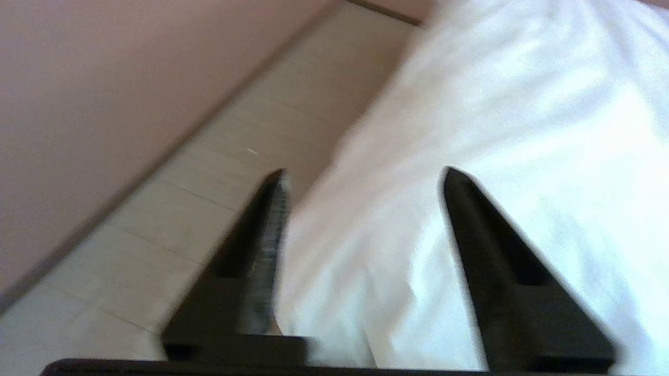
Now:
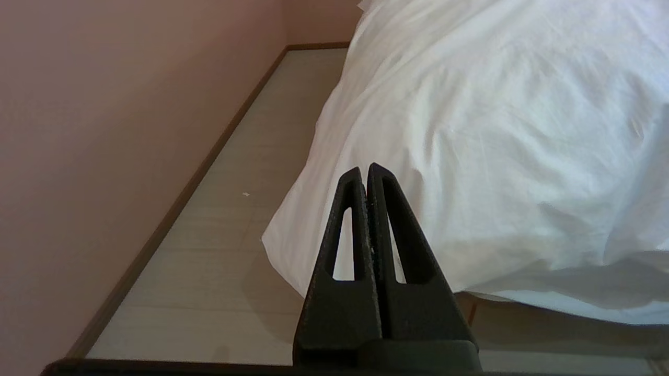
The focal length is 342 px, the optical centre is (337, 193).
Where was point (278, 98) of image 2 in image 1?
[323, 57]
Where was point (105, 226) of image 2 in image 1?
[118, 150]
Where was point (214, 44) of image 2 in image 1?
out of view
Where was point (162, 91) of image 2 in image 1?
[212, 26]
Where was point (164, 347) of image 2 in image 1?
[140, 281]
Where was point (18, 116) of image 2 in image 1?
[65, 31]
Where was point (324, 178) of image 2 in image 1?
[336, 245]
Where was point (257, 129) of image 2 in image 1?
[291, 84]
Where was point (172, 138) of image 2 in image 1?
[206, 75]
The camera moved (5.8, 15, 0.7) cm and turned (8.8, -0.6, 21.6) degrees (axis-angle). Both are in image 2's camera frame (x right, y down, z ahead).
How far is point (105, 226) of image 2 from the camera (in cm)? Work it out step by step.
Same point in image 1: (118, 150)
Lens distortion: small
With the camera's turn undone = (118, 150) rotated by (-8.8, 0.6, -21.6) degrees = (130, 285)
Parallax in y = 285 - 226 = 59 px
Pixels from centre = 285 - 193 = 92 px
Depth = (focal length * move down - pixels from centre * move ahead) / parallax = (342 * 15 - 92 * 0.7) / 59 = (5130 - 64.4) / 59 = 5065.6 / 59 = 85.9 cm
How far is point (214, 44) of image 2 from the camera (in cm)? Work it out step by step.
Same point in image 1: out of view, so can't triangulate
Estimated depth ~ 141.4 cm
